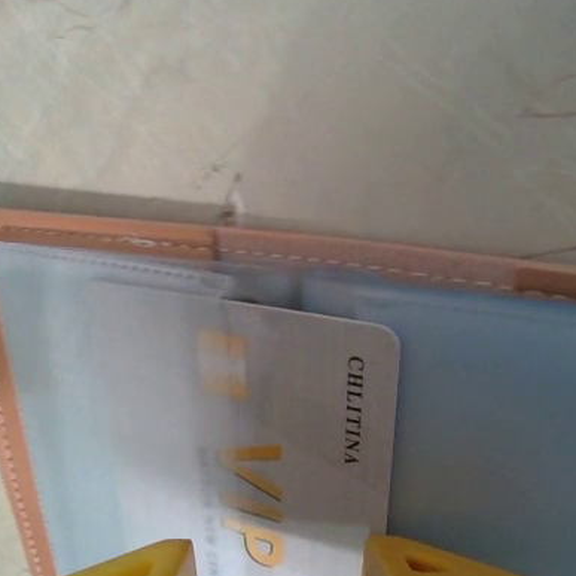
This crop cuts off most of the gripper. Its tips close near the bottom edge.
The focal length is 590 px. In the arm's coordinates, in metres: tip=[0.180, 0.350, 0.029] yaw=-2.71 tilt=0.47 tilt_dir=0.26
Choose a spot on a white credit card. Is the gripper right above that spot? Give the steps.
White credit card: pixel (243, 416)
Going straight down, the gripper lands at: (298, 540)
Gap right in the image ≈ -0.010 m
Gap up in the image ≈ 0.022 m
Image right, in the arm's axes = (cos(yaw), sin(yaw)) = (cos(-2.71), sin(-2.71)) = (-0.908, -0.418)
Image up, in the arm's axes = (-sin(yaw), cos(yaw)) = (0.418, -0.908)
Move = gap right × image right + gap up × image up = -0.010 × (-0.908, -0.418) + 0.022 × (0.418, -0.908) = (0.018, -0.016) m
New position = tip + move = (0.180, 0.350) + (0.018, -0.016) = (0.198, 0.334) m
Length of the move = √(0.018² + (-0.016)²) = 0.024 m
Lined up (within 0.02 m)? 0.024 ≥ 0.02, so no
